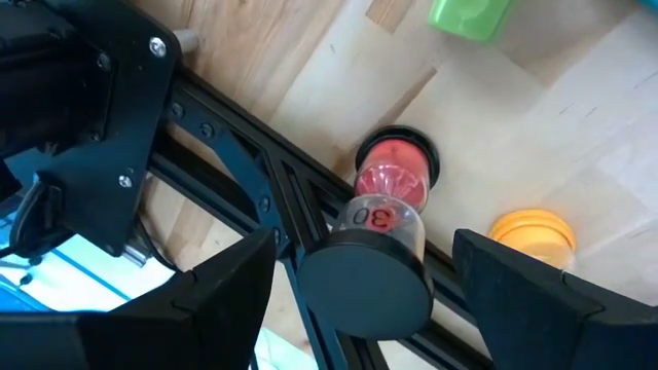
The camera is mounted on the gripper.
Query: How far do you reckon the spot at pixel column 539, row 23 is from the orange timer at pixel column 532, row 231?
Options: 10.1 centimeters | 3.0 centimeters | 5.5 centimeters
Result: 10.1 centimeters
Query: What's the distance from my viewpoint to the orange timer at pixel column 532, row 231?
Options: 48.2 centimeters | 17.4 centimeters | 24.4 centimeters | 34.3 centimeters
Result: 17.4 centimeters
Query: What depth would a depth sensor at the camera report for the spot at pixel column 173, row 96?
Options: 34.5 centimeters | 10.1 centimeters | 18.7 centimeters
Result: 18.7 centimeters
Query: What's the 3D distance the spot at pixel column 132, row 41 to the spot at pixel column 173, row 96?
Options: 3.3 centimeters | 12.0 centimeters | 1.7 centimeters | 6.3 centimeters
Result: 3.3 centimeters
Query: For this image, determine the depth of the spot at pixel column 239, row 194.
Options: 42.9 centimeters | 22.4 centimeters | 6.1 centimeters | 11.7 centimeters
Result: 22.4 centimeters
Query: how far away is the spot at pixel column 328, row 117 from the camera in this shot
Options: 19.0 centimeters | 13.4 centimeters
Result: 19.0 centimeters
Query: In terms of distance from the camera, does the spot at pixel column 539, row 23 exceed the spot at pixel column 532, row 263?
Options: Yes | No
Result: Yes
